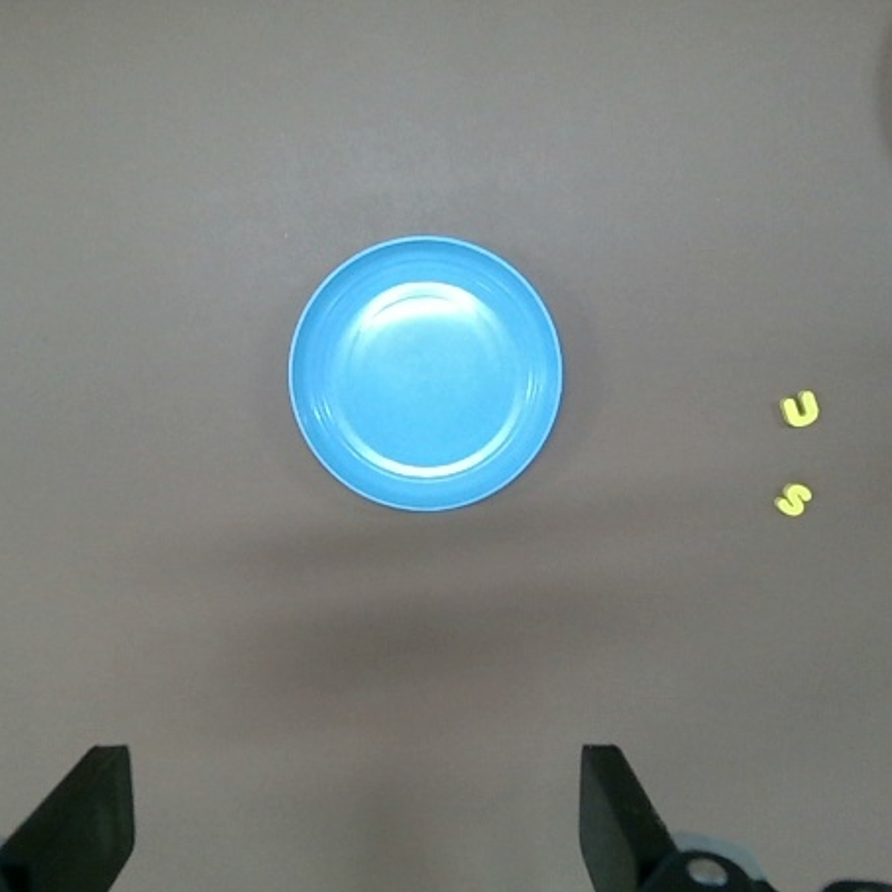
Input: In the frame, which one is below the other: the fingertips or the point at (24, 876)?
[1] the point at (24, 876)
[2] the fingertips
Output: [1] the point at (24, 876)
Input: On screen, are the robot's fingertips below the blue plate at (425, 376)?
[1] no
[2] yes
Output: [2] yes
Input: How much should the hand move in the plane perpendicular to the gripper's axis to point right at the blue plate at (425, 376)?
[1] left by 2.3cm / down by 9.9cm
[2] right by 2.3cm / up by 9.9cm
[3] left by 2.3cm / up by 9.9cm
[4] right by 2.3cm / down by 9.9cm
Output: [2] right by 2.3cm / up by 9.9cm
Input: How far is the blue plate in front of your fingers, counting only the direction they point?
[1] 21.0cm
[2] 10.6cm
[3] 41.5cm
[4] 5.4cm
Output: [3] 41.5cm
